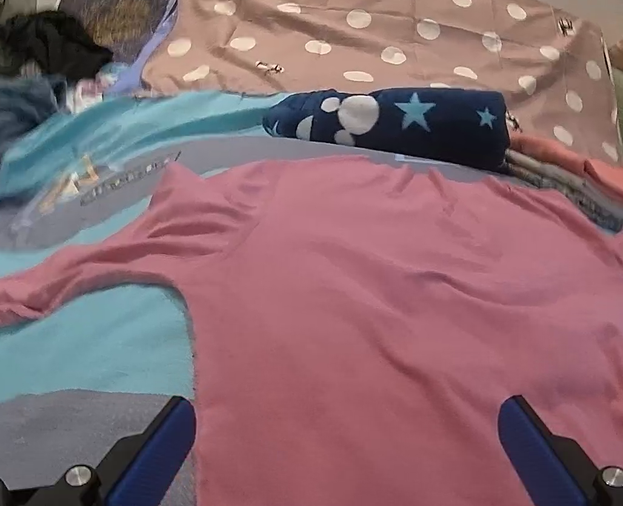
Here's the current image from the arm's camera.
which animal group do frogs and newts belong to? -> They are both amphibians.
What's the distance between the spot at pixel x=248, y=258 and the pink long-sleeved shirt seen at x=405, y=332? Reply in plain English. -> Somewhere around 110 millimetres.
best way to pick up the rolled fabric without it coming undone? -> grip gently around the middle, keep it level
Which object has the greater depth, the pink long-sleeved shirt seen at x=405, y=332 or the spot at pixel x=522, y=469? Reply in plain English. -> Looks like the pink long-sleeved shirt seen at x=405, y=332.
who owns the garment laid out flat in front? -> can't tell from a photo
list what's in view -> pink long-sleeved top, rolled navy fabric with stars, polka-dot fabric, blue and grey bedding, folded cloths, dark clothes pile, two gripper fingers
